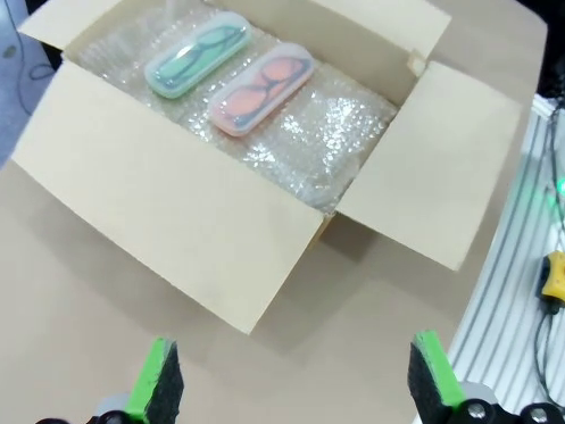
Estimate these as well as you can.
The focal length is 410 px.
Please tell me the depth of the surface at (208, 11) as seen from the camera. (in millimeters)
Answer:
Looks like 565 millimeters.
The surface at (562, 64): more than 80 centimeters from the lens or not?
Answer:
yes
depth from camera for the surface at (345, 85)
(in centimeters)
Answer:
Around 54.5 centimeters.
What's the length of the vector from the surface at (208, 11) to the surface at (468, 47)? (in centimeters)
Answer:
That's roughly 44.0 centimeters.
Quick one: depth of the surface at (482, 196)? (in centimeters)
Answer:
Its depth is about 35.7 centimeters.
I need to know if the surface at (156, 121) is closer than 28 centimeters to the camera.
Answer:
no
